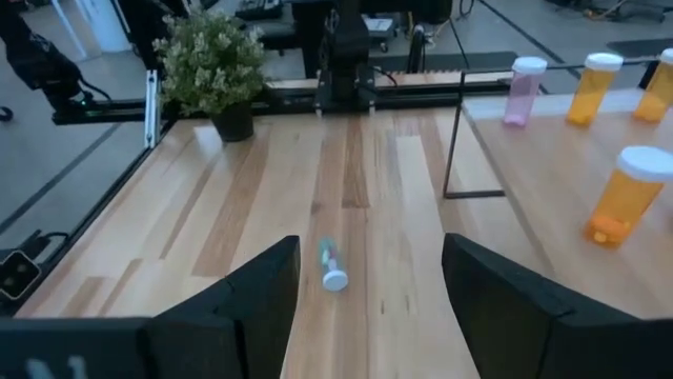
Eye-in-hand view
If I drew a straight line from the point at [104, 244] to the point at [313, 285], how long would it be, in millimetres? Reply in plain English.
It's about 301 millimeters.

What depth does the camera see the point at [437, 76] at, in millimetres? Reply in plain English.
It's 802 millimeters away.

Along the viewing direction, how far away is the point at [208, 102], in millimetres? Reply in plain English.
The camera is 526 millimeters from the point at [208, 102].

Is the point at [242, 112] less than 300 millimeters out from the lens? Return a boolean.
false

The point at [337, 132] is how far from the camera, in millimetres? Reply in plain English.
Close to 648 millimeters.

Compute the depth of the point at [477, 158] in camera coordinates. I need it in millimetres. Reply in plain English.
Roughly 551 millimeters from the viewpoint.

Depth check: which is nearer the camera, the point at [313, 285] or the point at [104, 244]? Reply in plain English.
The point at [313, 285], by the look of it.

